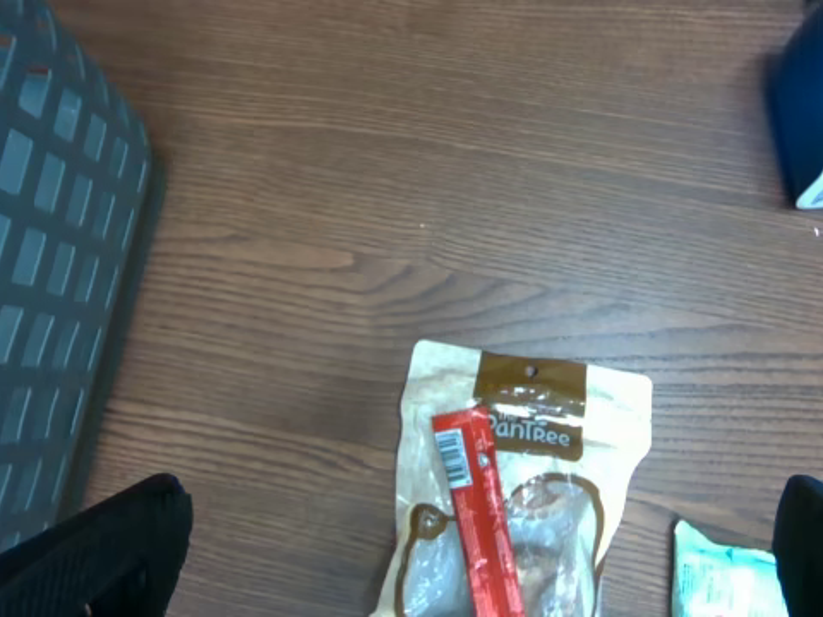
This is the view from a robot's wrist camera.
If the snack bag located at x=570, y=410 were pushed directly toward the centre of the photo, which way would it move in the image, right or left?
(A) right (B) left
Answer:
B
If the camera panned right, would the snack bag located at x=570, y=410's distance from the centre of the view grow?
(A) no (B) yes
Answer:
A
